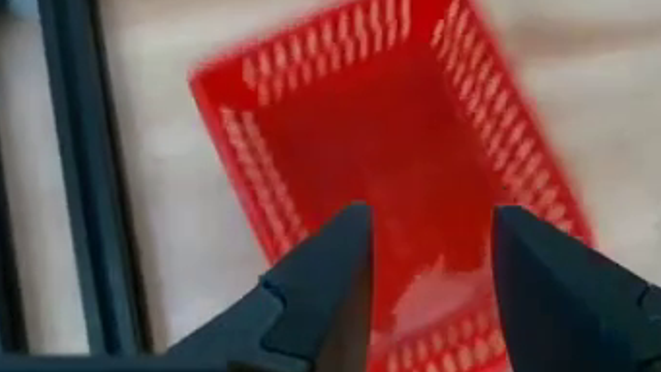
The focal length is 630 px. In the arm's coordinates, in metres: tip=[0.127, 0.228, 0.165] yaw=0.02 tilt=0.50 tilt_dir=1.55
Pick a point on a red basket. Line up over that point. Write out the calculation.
Red basket: at (367, 109)
Going straight down, the gripper lands at: (403, 228)
Error right in the picture ≈ -0.016 m
Error up in the picture ≈ 0.055 m
Picture right, in the arm's axes = (cos(yaw), sin(yaw)) = (cos(0.02), sin(0.02)) = (1.000, 0.020)
Picture up, in the arm's axes = (-sin(yaw), cos(yaw)) = (-0.020, 1.000)
Move = error right * picture right + error up * picture up = -0.016 * (1.000, 0.020) + 0.055 * (-0.020, 1.000) = (-0.017, 0.055) m
Goal = tip + move = (0.127, 0.228) + (-0.017, 0.055) = (0.110, 0.283) m
Distance to move = sqrt((-0.017)^2 + 0.055^2) = 0.058 m
Lined up to begin with (within 0.02 m)? 0.058 >= 0.02, so no
